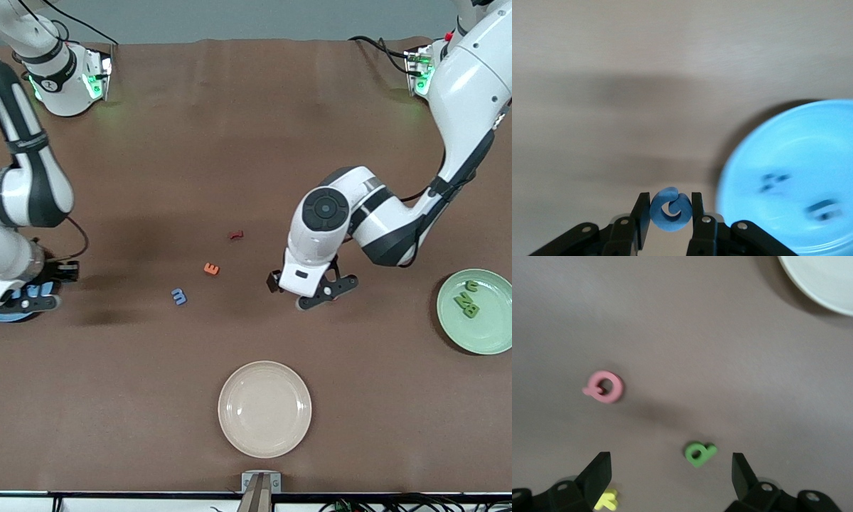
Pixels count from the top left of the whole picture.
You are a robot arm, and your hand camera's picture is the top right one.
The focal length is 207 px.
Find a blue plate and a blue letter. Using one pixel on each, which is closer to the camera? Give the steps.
Blue plate: at (789, 176), depth ≈ 21.8 cm
Blue letter: at (670, 209), depth ≈ 14.6 cm
Compare the depths: 14.6 < 21.8
Answer: blue letter
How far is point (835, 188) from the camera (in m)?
0.22
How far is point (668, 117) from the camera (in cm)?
21.1
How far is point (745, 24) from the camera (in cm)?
18.7
